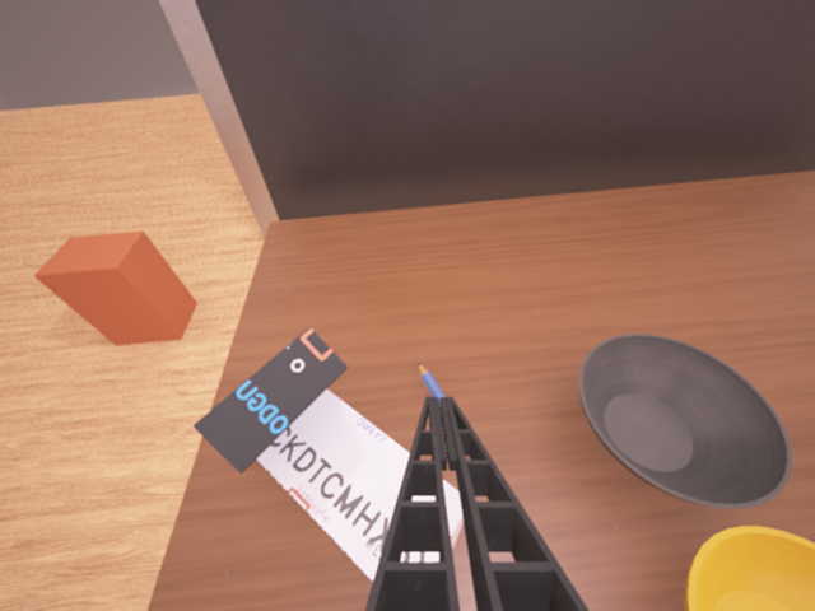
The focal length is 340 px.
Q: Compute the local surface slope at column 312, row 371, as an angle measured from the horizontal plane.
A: 36 degrees
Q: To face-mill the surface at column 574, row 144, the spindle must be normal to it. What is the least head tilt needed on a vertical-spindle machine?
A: 90 degrees
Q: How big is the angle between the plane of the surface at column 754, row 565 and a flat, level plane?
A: 46 degrees
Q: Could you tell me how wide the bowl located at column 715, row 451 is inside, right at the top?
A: 111 mm
